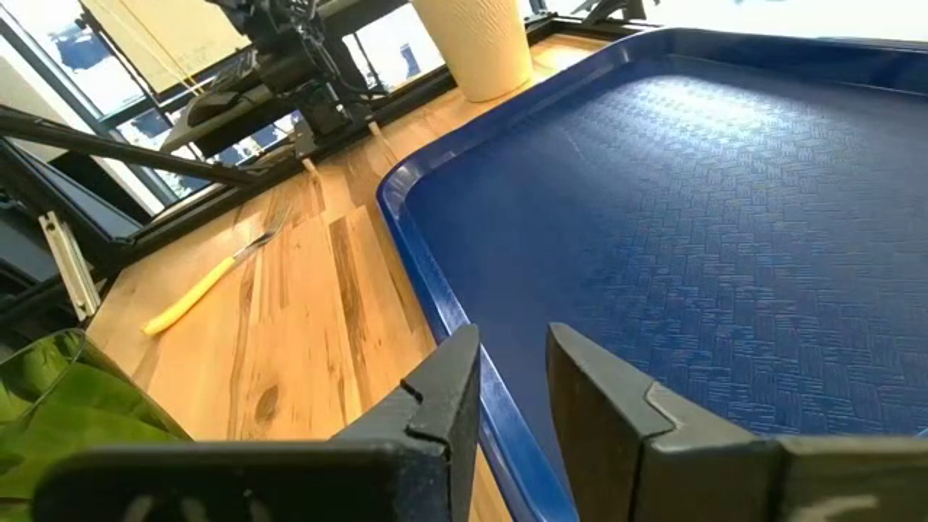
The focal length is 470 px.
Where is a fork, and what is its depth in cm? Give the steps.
Location: (179, 309)
Endpoints: (150, 334), (288, 209)
Span in the image = sqrt((288 - 150)^2 + (334 - 209)^2) = 186 px
True span ≈ 20.5 cm
Distance = focal length * true span / span in the image = 470 * 20.5 / 186 = 51.8 cm
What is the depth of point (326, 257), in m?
0.45
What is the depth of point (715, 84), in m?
0.40
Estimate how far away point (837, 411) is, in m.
0.18
